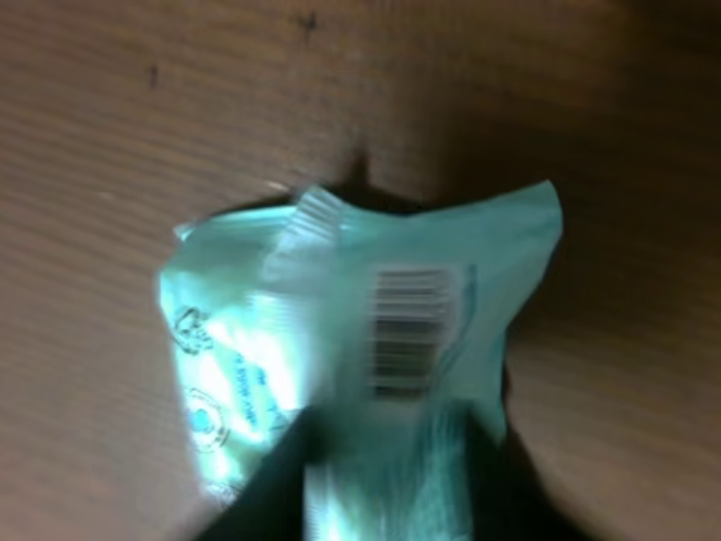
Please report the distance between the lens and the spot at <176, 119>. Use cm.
The distance from the camera to the spot at <176, 119> is 11.3 centimetres.
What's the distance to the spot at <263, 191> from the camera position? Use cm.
The range from the camera to the spot at <263, 191> is 11.3 centimetres.
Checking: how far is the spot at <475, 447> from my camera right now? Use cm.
The picture puts the spot at <475, 447> at a depth of 6.8 centimetres.
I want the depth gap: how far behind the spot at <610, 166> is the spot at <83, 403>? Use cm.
The distance from the camera to the spot at <83, 403> exceeds that to the spot at <610, 166> by 3.6 centimetres.
